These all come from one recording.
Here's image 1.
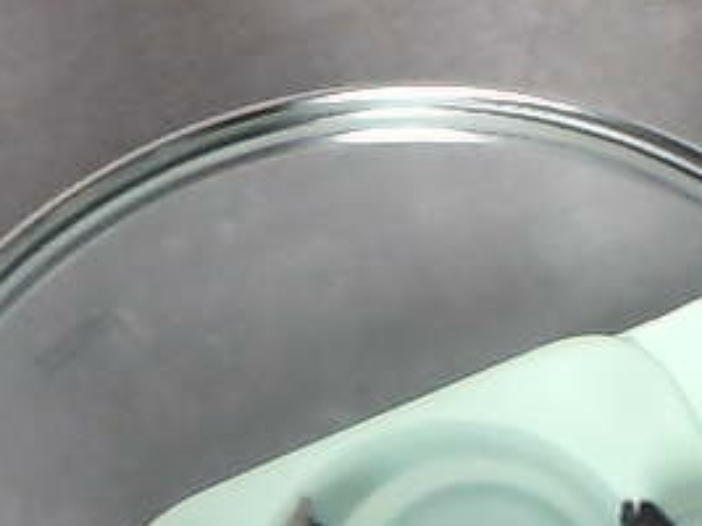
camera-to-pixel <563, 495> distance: 0.11 m.
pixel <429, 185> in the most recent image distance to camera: 0.45 m.
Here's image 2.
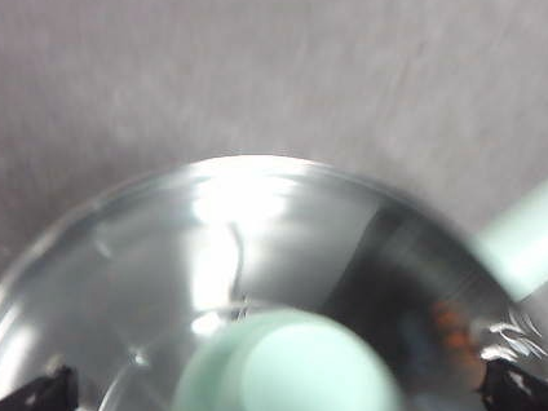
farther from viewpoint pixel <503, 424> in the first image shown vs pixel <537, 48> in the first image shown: Pixel <537, 48> in the first image shown.
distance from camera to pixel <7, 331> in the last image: 0.15 m.
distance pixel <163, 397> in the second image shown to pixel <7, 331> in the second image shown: 0.05 m.
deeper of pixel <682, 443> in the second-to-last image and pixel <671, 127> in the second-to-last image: Pixel <671, 127> in the second-to-last image.
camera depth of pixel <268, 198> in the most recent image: 0.19 m.
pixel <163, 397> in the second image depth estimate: 0.17 m.
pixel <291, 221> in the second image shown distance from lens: 0.19 m.
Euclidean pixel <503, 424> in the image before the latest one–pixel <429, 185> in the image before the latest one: 0.14 m.
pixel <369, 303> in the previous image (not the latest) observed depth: 0.44 m.
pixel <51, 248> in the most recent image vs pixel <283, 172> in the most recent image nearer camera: Pixel <51, 248> in the most recent image.
